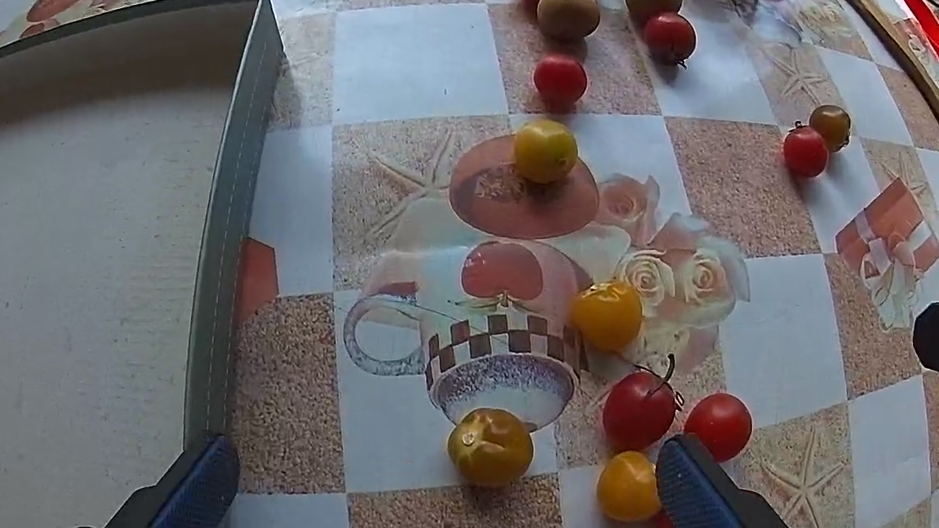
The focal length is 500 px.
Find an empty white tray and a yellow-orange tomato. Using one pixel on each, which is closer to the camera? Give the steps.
Empty white tray: at (57, 255), depth: about 15.4 cm
Yellow-orange tomato: at (491, 447), depth: about 13.1 cm
Comparison: 13.1 < 15.4
Answer: yellow-orange tomato
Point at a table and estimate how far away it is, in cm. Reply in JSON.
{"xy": [424, 59], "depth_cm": 18.6}
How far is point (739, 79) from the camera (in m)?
0.194
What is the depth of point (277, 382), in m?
0.152
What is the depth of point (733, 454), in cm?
13.5
